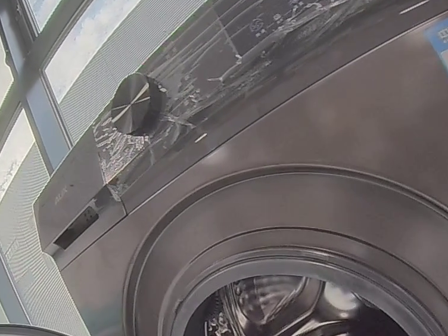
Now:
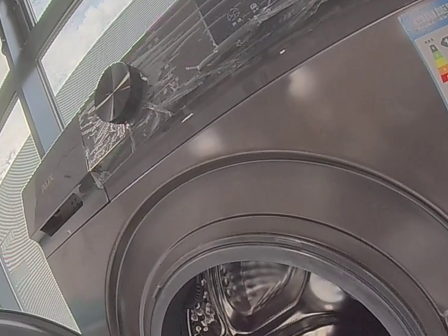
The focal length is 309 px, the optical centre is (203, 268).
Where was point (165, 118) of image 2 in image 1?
[186, 131]
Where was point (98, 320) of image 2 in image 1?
[107, 328]
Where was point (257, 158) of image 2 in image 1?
[281, 171]
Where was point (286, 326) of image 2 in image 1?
[301, 335]
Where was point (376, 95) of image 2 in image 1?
[402, 108]
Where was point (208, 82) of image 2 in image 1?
[230, 94]
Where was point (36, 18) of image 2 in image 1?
[39, 29]
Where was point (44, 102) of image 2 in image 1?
[49, 113]
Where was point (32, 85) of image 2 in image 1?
[36, 95]
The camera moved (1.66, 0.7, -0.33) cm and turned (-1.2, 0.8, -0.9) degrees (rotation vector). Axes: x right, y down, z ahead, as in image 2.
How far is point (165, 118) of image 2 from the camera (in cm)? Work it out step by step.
Match in image 1: (186, 131)
Lens distortion: too large to triangulate
Estimated depth ≈ 25.3 cm
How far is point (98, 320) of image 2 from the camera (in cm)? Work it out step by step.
Match in image 1: (107, 328)
Lens distortion: too large to triangulate
Estimated depth ≈ 43.2 cm
